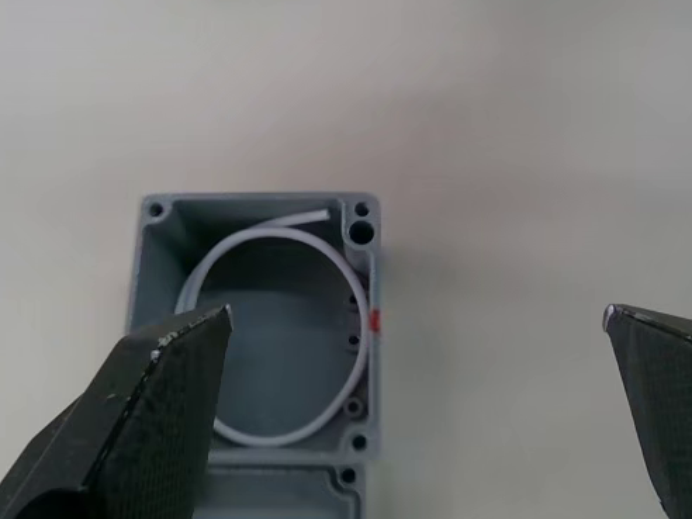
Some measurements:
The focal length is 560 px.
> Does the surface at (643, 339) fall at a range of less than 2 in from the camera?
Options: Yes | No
No
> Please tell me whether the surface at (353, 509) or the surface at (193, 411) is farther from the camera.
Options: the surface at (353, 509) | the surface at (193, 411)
the surface at (353, 509)
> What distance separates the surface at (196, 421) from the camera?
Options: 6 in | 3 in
3 in
